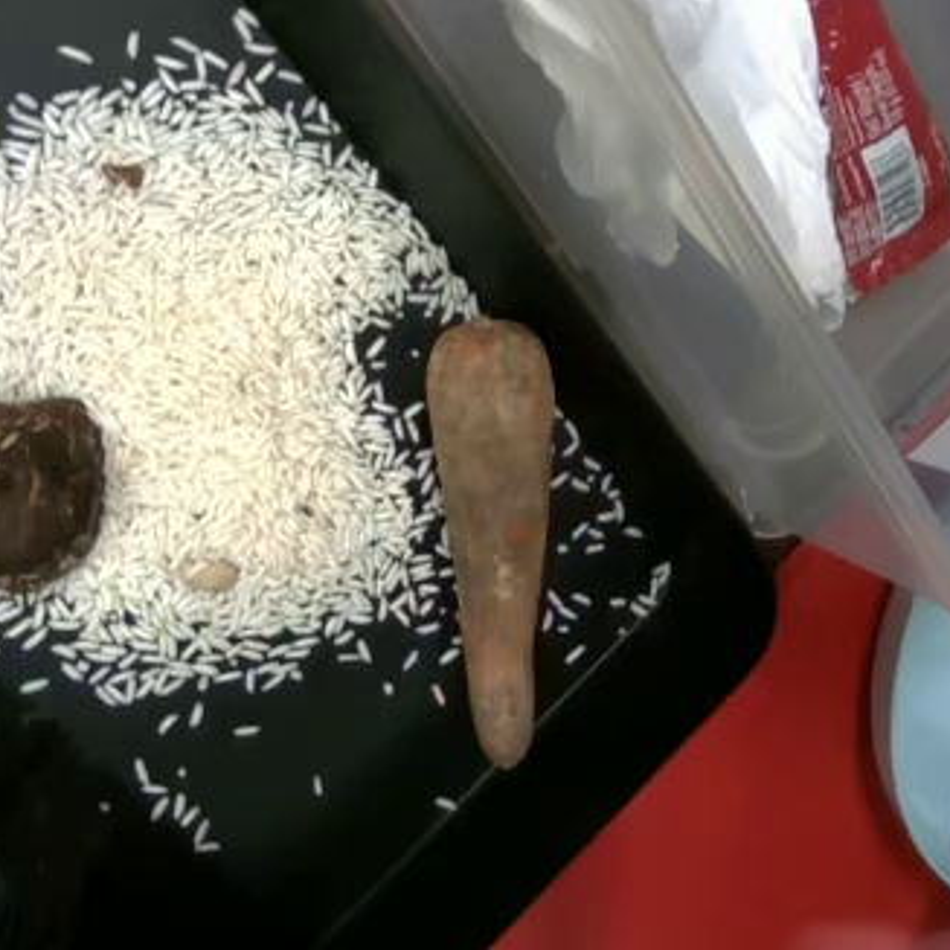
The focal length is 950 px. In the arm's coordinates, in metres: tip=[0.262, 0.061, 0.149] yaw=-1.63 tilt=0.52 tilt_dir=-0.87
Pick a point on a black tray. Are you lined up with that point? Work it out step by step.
Black tray: pixel (350, 864)
Spot straight below the gripper: (302, 498)
Error right in the picture ≈ 0.011 m
Error up in the picture ≈ -0.105 m
Picture right, in the arm's axes = (cos(yaw), sin(yaw)) = (cos(-1.63), sin(-1.63)) = (-0.059, -0.998)
Picture up, in the arm's axes = (-sin(yaw), cos(yaw)) = (0.998, -0.059)
Move = error right × picture right + error up × picture up = 0.011 × (-0.059, -0.998) + (-0.105) × (0.998, -0.059) = (-0.105, -0.005) m
Goal = tip + move = (0.262, 0.061) + (-0.105, -0.005) = (0.157, 0.056) m
Length of the move = √((-0.105)² + (-0.005)²) = 0.105 m
Lined up (within 0.02 m)? 0.105 ≥ 0.02, so no
